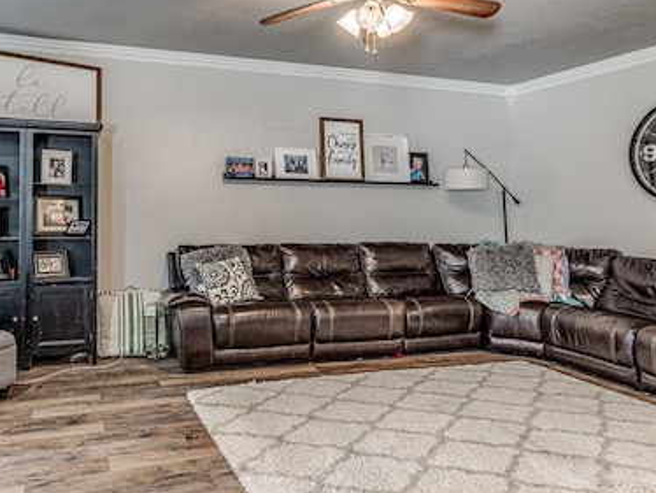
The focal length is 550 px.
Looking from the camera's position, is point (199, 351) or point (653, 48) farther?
point (653, 48)

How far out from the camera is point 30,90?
410cm

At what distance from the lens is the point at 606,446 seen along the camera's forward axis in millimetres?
3131

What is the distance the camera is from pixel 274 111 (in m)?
5.30

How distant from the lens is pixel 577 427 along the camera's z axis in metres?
3.38

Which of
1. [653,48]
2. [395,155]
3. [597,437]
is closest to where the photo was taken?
[597,437]

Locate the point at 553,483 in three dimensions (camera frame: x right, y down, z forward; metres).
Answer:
(0.97, 1.03, 2.69)

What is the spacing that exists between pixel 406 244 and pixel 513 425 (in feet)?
8.10

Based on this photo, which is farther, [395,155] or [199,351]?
[395,155]

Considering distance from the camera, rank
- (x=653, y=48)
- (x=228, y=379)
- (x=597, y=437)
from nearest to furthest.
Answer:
(x=597, y=437)
(x=228, y=379)
(x=653, y=48)

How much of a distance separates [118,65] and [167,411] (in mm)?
2996

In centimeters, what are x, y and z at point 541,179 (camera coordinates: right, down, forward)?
(221, -73, 620)

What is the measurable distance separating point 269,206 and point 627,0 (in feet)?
10.5

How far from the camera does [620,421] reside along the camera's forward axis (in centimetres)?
350

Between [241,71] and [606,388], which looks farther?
[241,71]

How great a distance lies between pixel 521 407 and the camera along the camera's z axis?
3.67 meters

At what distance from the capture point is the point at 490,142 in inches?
254

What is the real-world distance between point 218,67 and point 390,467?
12.3 feet

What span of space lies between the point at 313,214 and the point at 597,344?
8.51 ft

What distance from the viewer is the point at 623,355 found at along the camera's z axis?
4232mm

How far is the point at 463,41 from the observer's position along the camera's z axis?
4.66 meters

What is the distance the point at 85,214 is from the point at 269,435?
255 cm

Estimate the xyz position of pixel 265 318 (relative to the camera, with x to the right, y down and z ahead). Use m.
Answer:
(-0.50, 0.55, 4.35)
